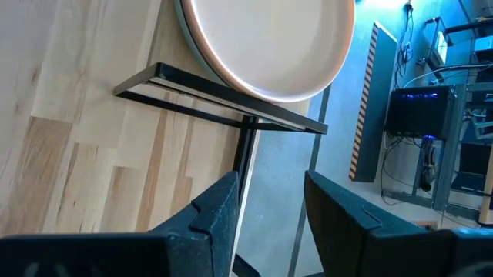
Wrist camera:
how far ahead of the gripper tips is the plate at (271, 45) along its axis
0.163 metres.
